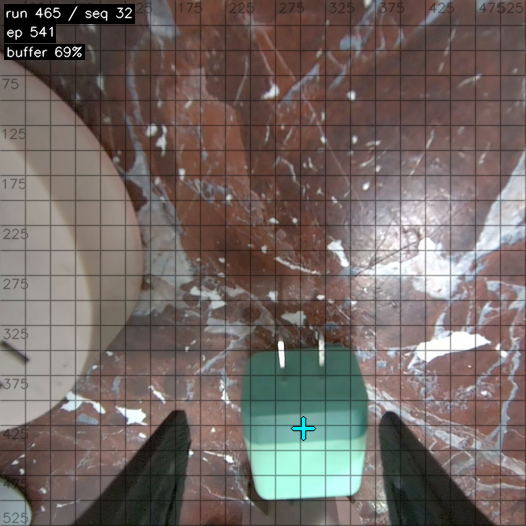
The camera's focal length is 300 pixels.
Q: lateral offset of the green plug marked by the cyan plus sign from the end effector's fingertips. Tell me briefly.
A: It's 0.5 cm right.
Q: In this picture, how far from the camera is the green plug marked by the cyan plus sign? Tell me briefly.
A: 9.2 cm.
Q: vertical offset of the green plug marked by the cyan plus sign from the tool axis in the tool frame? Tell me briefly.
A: 0.3 cm up relative to the gripper axis.
